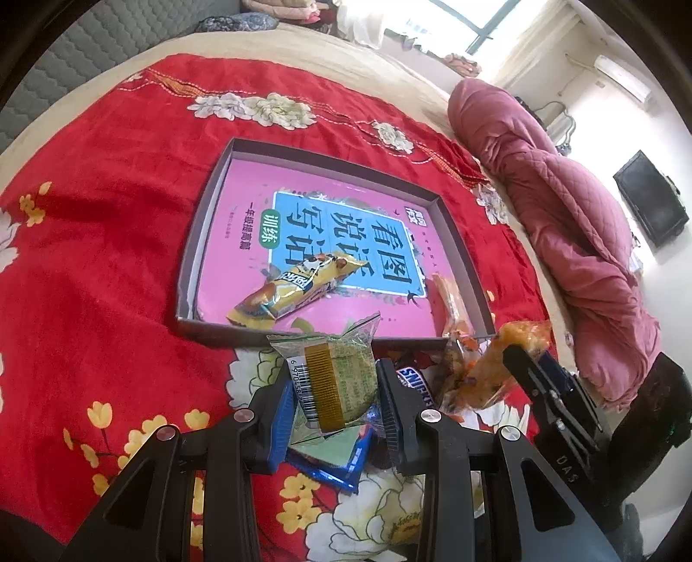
The straight-line distance between the shallow box at (203,241) and the yellow snack bar at (294,285) is 0.092 m.
The depth of the point at (309,156) minus the depth of the yellow snack bar at (294,285) comes out to 0.099 m.
Checking the green round pastry packet at (334,376) against the shallow box at (203,241), the one with less depth is the green round pastry packet.
The pink book at (268,194) sits 0.262 m from the camera.
The depth of the point at (345,365) is 0.100 m.
Comparing how far the orange packet at (447,302) and the point at (207,200) are from the camera, the nearer is the point at (207,200).
The point at (127,321) is at a depth of 0.136 m.
Measured point to point, the green round pastry packet at (334,376) and the orange packet at (447,302) are 0.199 m apart.
